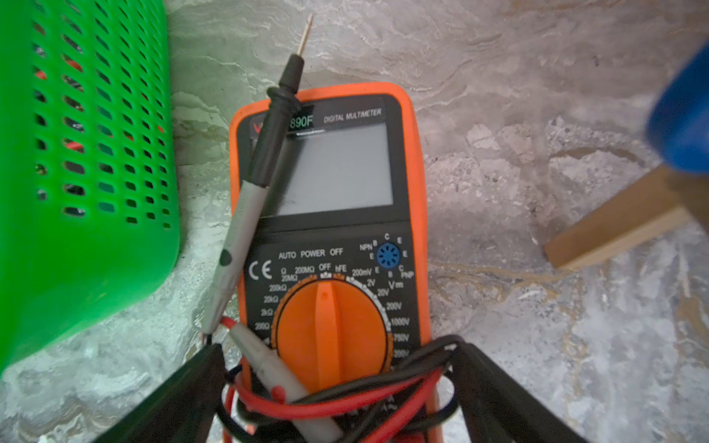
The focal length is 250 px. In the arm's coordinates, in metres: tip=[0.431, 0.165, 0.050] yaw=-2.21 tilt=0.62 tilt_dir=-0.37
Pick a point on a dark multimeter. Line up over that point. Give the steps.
Dark multimeter: at (333, 285)
Spot straight below the gripper: (341, 359)
Error right in the image ~ -0.002 m
Error up in the image ~ 0.027 m
Image right, in the arm's axes = (cos(yaw), sin(yaw)) = (cos(-2.21), sin(-2.21)) = (-0.597, -0.803)
Image up, in the arm's axes = (-sin(yaw), cos(yaw)) = (0.803, -0.597)
Move = error right * image right + error up * image up = -0.002 * (-0.597, -0.803) + 0.027 * (0.803, -0.597) = (0.023, -0.015) m
Target = tip + move = (0.431, 0.165) + (0.023, -0.015) = (0.454, 0.150) m
Length of the move = sqrt(0.023**2 + (-0.015)**2) = 0.027 m
Lined up before the move (within 0.02 m)? 0.027 >= 0.02, so no
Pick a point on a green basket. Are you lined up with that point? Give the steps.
Green basket: at (89, 222)
Spot straight below the gripper: (341, 359)
Error right in the image ~ -0.095 m
Error up in the image ~ 0.047 m
Image right, in the arm's axes = (cos(yaw), sin(yaw)) = (cos(-2.21), sin(-2.21)) = (-0.597, -0.803)
Image up, in the arm's axes = (-sin(yaw), cos(yaw)) = (0.803, -0.597)
Move = error right * image right + error up * image up = -0.095 * (-0.597, -0.803) + 0.047 * (0.803, -0.597) = (0.094, 0.048) m
Target = tip + move = (0.431, 0.165) + (0.094, 0.048) = (0.525, 0.213) m
Length of the move = sqrt(0.094**2 + 0.048**2) = 0.106 m
Lined up (within 0.02 m)? 0.106 >= 0.02, so no
